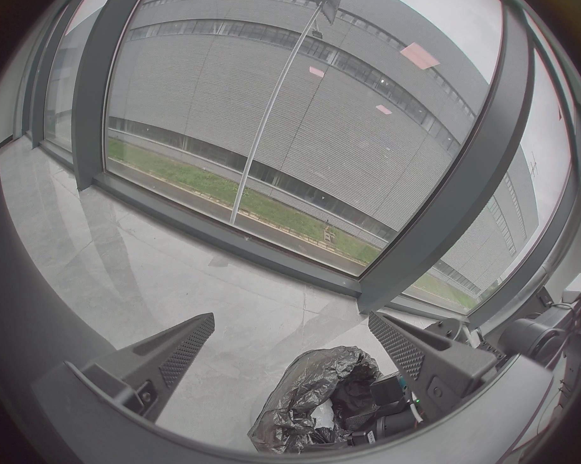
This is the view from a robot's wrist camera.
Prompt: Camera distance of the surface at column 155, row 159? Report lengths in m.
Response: 0.496

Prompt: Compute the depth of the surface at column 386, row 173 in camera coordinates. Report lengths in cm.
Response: 48.1

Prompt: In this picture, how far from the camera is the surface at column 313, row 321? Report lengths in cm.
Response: 51.1

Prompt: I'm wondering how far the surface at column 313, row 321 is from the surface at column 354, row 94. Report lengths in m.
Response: 0.722

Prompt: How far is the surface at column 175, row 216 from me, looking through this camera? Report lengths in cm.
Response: 53.8

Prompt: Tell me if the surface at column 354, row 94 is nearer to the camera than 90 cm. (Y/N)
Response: Y

